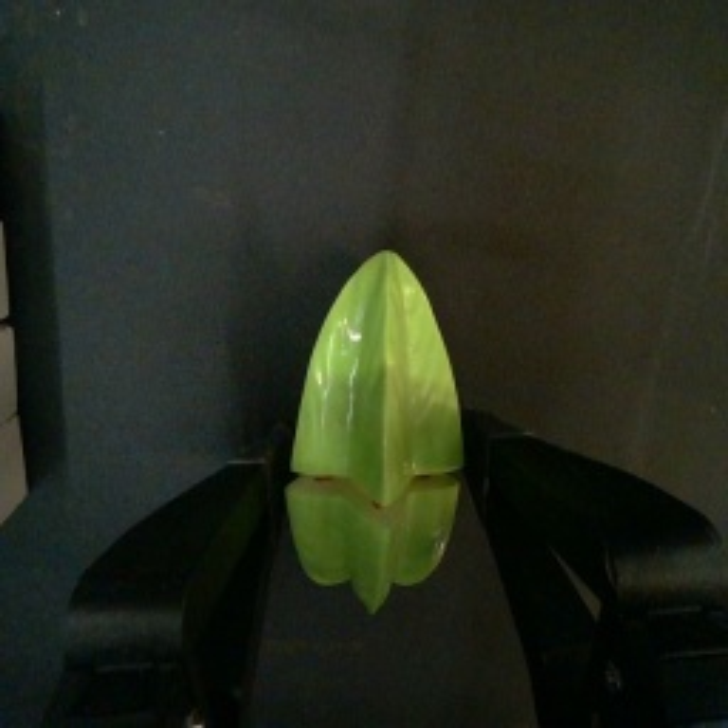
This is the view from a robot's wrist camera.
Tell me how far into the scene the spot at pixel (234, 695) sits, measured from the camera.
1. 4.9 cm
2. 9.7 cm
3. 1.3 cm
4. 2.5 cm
2

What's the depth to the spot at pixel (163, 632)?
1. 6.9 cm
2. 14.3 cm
1

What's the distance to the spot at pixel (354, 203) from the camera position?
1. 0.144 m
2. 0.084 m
1

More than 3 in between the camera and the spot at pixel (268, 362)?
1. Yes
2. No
1

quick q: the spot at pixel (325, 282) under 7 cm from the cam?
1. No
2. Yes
1

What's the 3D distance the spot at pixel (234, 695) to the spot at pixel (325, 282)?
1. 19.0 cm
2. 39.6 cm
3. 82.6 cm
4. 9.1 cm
4

